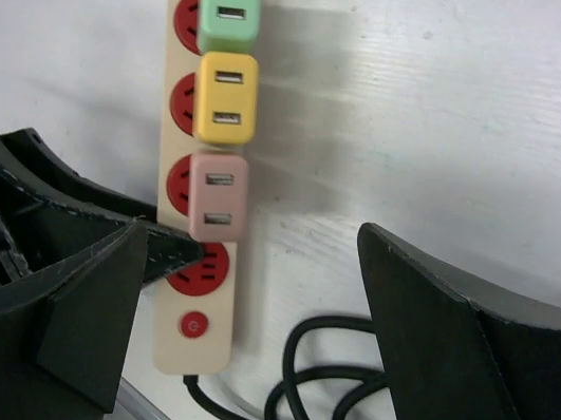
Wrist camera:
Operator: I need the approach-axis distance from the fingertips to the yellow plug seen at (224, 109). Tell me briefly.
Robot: Roughly 5.9 centimeters ahead of the tips.
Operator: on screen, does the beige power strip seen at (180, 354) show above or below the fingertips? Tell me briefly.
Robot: In the shot, the beige power strip seen at (180, 354) is below the fingertips.
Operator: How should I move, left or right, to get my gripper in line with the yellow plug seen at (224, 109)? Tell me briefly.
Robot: Going by the photo, left.
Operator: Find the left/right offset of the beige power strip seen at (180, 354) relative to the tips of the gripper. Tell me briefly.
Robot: Should be 4.2 centimeters left.
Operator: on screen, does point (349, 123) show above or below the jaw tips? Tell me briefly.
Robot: Point (349, 123) appears above the jaw tips in the photo.
